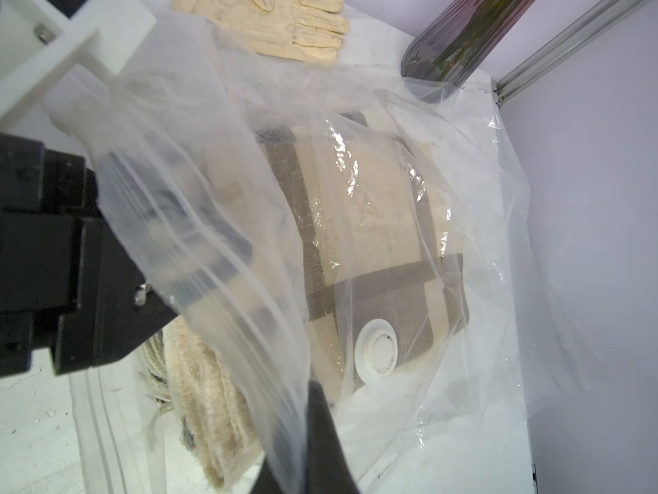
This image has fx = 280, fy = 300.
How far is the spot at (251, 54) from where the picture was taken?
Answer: 353 mm
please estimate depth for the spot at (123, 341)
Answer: 98 mm
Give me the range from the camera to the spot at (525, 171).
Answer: 606 mm
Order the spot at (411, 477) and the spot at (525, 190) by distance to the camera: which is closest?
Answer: The spot at (411, 477)
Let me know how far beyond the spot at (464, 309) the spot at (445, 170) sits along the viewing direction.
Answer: 72 mm
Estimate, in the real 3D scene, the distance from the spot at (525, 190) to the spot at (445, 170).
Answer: 208 mm
